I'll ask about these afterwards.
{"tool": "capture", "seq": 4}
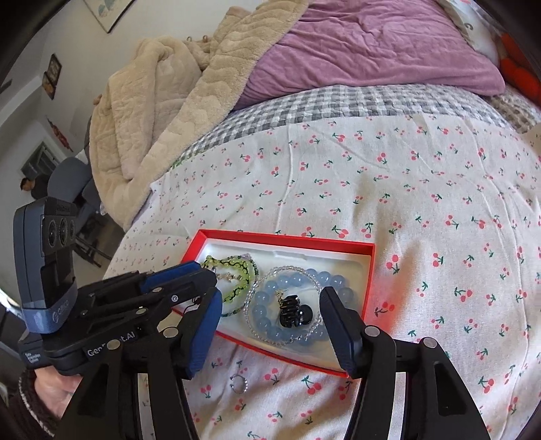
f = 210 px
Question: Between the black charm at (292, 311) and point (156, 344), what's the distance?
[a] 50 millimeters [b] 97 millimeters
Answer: b

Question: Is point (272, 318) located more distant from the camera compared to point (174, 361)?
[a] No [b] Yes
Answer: b

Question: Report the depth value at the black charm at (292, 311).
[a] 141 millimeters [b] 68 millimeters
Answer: a

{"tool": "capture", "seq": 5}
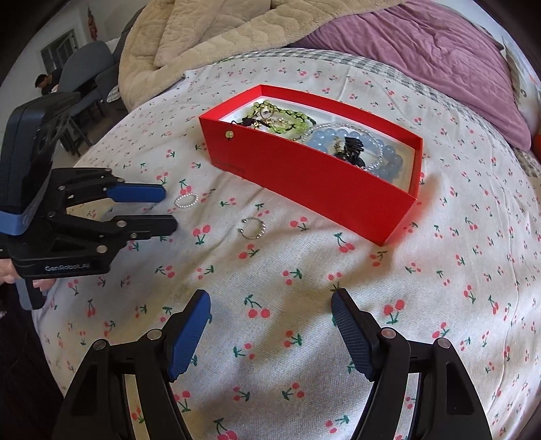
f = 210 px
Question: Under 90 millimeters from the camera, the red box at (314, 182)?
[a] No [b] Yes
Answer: a

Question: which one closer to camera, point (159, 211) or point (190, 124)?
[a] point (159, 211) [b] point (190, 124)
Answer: a

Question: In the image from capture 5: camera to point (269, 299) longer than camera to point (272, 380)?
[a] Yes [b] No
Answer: a

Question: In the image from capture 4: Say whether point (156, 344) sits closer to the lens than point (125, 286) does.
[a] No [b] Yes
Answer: b

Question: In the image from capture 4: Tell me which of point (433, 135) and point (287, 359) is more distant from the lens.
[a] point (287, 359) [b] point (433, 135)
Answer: b

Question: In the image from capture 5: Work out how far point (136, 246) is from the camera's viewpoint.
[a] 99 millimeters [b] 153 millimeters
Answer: b

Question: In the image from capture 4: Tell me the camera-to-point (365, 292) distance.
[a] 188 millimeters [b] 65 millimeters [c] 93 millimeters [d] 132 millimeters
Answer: d

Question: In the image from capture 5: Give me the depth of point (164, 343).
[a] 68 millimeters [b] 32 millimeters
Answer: a

